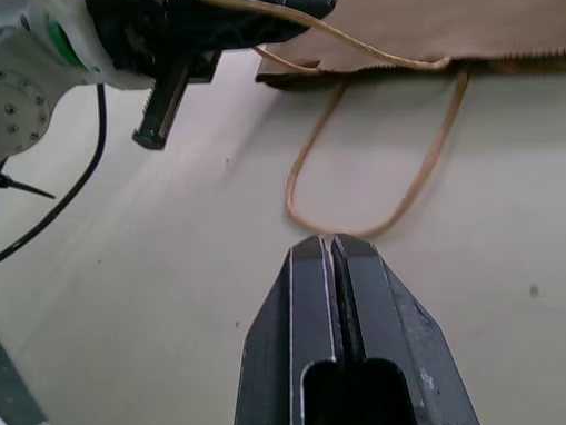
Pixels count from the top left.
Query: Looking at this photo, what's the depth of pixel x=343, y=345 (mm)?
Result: 66 millimetres.
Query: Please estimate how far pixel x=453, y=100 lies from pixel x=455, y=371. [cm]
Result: 15.2 centimetres.
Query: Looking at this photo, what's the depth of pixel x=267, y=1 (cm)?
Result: 17.3 centimetres.
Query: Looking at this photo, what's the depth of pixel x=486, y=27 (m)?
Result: 0.190 metres.
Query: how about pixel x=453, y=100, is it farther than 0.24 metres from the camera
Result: No.
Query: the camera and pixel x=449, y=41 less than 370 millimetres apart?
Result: Yes.
